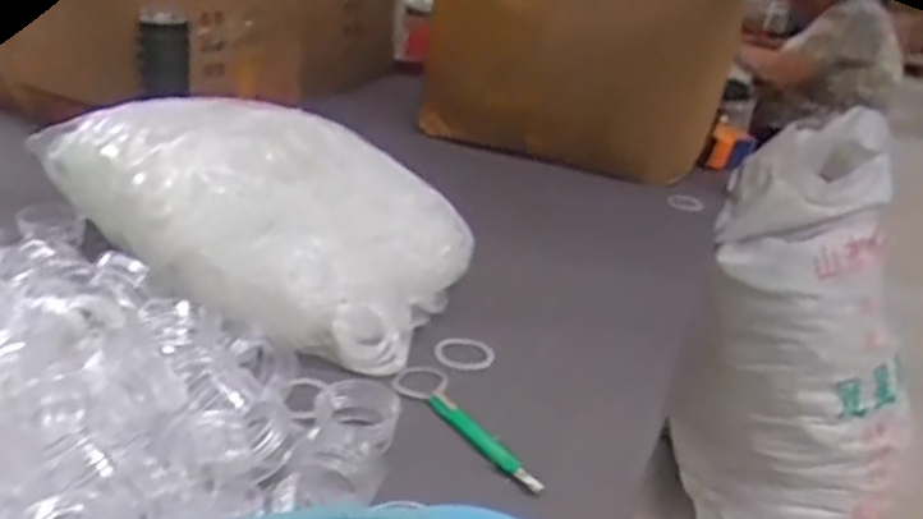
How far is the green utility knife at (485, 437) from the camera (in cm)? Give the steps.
Opposite edges: (431, 395), (540, 492)
Physical size across the line of sight ≈ 12.3 cm
Apparent size = √((540 − 431)² + (492 − 395)²) = 146 px
Focal length ≈ 850 px
Distance from the camera = focal length × physical size ÷ apparent size = 850 × 12.3 ÷ 146 = 71.6 cm
